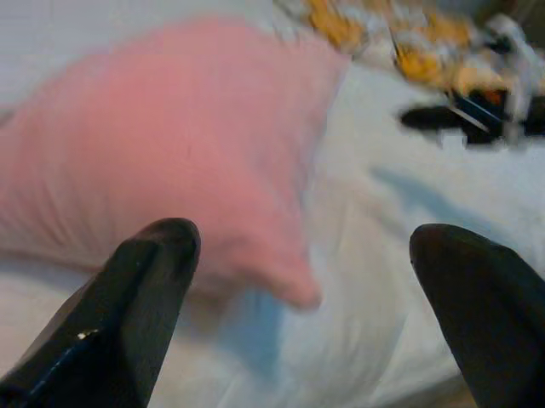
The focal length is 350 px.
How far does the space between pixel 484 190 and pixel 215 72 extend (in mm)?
415

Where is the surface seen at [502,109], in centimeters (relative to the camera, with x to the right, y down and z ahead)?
(20.0, -8.3, 30.6)

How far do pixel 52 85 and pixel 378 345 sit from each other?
32.8 centimetres

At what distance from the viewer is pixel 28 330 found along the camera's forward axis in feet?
0.763

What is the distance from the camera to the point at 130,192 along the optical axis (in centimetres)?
19.8

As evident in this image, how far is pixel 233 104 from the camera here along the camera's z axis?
239 mm

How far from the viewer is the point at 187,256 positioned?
0.094m

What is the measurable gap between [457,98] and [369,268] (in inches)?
7.12

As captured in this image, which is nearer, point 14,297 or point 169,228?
point 169,228

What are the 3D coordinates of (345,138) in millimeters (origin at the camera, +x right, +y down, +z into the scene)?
(99, -92, 494)

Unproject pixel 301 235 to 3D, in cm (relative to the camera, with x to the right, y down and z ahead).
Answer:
(1.5, 1.9, 20.5)

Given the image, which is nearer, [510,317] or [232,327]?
[510,317]

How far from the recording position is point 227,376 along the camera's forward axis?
255 millimetres

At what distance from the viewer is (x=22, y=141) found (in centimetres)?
21.3

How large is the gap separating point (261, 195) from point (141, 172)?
69mm

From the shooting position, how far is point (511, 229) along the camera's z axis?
0.451m

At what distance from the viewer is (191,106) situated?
8.65 inches

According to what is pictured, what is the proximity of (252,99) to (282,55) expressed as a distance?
108 millimetres

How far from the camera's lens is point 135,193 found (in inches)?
7.76

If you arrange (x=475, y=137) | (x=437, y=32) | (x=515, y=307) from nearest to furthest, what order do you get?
(x=515, y=307), (x=475, y=137), (x=437, y=32)

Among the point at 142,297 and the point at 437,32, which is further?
the point at 437,32

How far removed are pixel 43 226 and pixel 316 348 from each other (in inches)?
8.68

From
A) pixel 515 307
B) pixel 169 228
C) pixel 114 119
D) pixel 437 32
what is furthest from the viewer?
pixel 437 32
